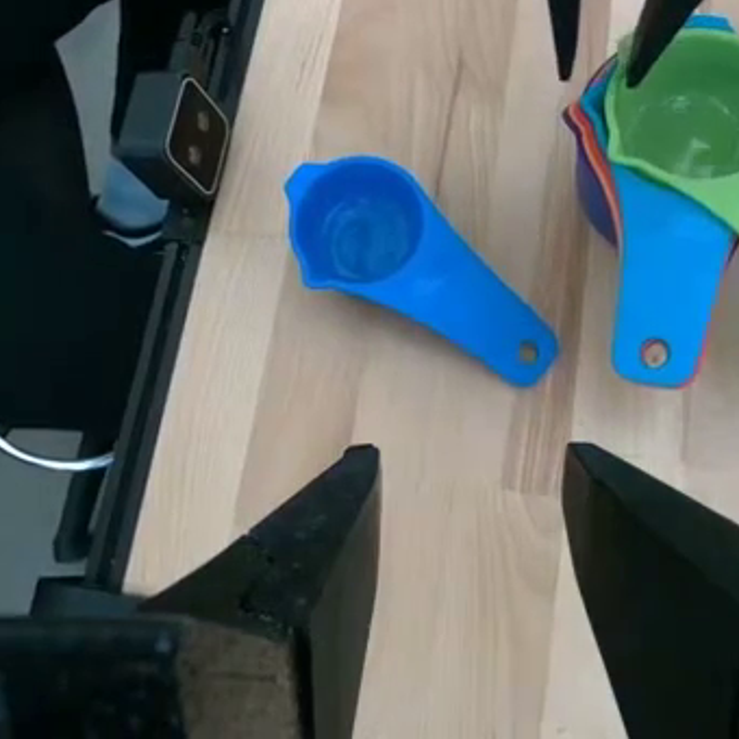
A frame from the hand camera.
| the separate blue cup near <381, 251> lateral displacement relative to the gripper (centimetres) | left by 2.1 |
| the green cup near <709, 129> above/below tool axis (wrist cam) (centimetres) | up by 4.1 |
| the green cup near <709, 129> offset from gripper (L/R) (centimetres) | right by 11.4 |
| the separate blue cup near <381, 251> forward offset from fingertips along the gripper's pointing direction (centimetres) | 22.8 |
